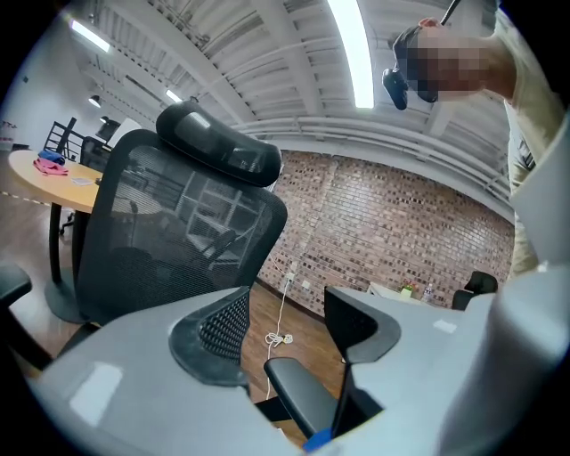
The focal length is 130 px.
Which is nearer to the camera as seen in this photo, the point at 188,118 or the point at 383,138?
the point at 188,118

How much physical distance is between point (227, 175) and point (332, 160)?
199.7cm

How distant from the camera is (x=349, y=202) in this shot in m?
1.684

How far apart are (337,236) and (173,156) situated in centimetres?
171.0

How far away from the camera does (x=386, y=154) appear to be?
1.576m

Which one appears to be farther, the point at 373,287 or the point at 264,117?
the point at 264,117

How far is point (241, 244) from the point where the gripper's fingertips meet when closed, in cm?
25.2

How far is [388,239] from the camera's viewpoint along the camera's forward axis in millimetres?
1393

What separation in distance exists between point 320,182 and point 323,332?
1965mm

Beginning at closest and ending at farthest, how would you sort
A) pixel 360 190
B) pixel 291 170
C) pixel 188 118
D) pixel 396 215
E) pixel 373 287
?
pixel 188 118, pixel 373 287, pixel 396 215, pixel 360 190, pixel 291 170

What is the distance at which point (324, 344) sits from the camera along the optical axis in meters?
1.039

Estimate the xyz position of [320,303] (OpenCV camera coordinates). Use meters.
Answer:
(0.423, 1.002, 1.529)

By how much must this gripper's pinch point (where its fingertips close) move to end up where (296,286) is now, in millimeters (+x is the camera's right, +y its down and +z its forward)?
(118, 780, 1589)

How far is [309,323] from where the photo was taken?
1341 mm

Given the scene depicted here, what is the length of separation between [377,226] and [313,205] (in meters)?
0.895

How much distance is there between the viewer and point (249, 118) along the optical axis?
2.314m

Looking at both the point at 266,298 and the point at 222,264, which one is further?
the point at 266,298

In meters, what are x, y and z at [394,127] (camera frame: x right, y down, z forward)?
(1.280, -1.151, 1.135)

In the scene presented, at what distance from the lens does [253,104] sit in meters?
2.087

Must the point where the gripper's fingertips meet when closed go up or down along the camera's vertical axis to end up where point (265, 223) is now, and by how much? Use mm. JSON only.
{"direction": "up", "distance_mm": 54}

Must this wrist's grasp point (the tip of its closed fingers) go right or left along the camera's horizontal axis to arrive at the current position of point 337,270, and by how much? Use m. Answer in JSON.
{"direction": "right", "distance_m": 0.614}

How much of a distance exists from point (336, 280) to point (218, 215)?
5.289ft

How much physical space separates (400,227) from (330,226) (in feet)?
2.903

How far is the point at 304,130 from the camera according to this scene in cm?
190.6

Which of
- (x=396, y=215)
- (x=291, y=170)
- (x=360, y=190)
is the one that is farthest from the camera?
(x=291, y=170)

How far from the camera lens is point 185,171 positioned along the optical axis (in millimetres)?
268

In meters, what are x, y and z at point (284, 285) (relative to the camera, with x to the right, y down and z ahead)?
(-0.029, 0.849, 1.761)
